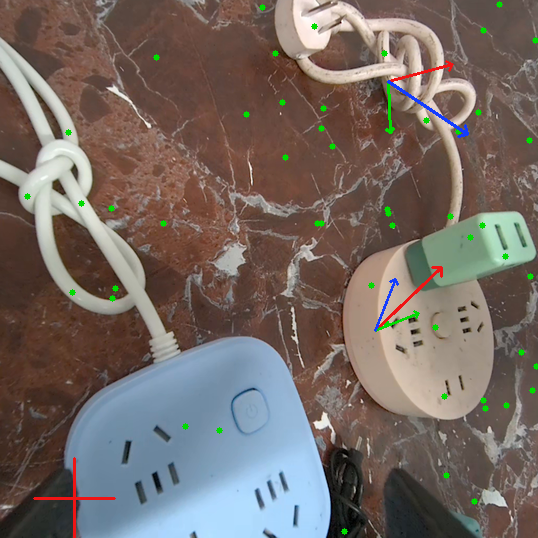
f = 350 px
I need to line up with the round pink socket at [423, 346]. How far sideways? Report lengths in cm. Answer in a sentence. I'd say 11.1 centimeters right.
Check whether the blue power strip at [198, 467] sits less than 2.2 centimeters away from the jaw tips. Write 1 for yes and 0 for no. 0
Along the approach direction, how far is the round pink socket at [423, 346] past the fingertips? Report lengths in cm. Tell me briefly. Around 10.4 centimeters to go.
